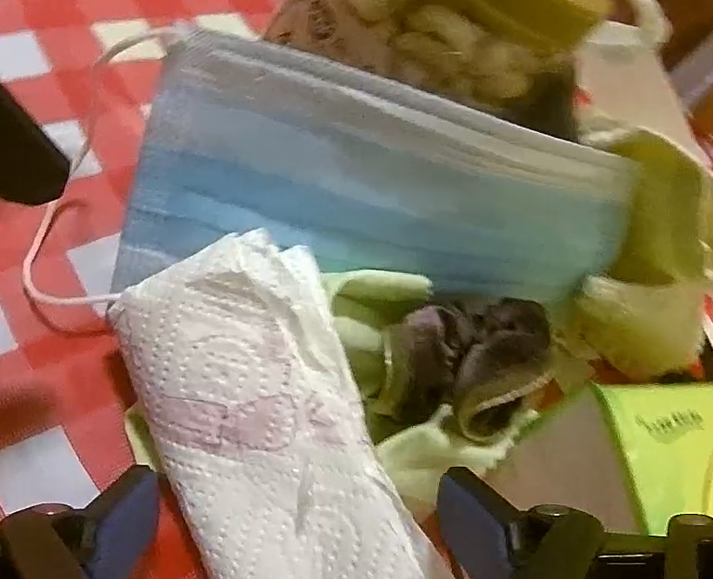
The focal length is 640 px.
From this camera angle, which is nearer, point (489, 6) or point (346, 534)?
point (346, 534)

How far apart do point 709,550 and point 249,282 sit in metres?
0.111

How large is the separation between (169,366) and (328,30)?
10.7cm

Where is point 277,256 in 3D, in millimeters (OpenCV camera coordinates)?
(-19, -8, 158)

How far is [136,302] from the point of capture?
0.150 m

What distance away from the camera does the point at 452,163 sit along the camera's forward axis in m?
0.169

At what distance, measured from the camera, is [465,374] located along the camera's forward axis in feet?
0.552

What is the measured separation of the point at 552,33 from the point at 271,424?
5.28 inches

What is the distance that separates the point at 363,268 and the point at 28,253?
0.318 ft

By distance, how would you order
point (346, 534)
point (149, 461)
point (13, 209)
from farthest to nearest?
point (13, 209), point (149, 461), point (346, 534)

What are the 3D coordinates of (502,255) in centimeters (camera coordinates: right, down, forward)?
(4.4, -1.1, 19.5)

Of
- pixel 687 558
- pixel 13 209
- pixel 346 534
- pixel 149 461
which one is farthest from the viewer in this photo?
pixel 13 209

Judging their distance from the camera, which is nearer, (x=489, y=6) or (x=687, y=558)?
(x=687, y=558)

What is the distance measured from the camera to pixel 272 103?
15.7cm

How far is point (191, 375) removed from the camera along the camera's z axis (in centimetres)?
14.5

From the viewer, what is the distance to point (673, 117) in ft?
0.711

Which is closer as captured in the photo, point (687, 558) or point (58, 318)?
point (687, 558)

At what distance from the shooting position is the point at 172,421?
144mm

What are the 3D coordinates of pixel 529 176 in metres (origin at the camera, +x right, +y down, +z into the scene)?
(0.049, -0.032, 0.178)

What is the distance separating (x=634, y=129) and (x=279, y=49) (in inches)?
4.47

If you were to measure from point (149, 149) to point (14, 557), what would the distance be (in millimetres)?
112

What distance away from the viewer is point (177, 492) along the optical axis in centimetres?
14.2

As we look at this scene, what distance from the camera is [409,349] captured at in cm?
17.6
